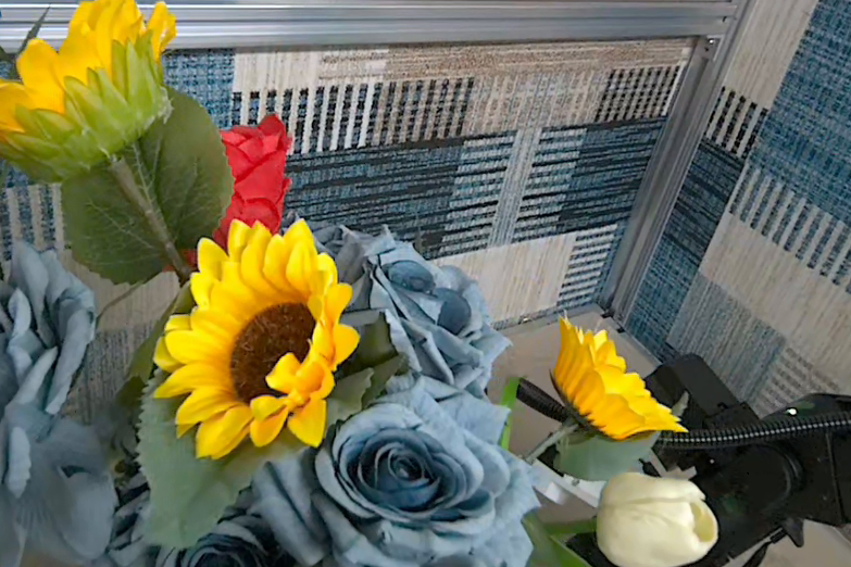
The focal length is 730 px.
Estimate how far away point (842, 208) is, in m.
0.748
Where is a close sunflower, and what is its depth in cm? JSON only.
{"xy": [87, 95], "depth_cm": 22.6}
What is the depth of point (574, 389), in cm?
33.7
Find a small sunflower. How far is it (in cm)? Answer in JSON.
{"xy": [275, 334], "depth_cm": 24.6}
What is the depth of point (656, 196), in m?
0.929
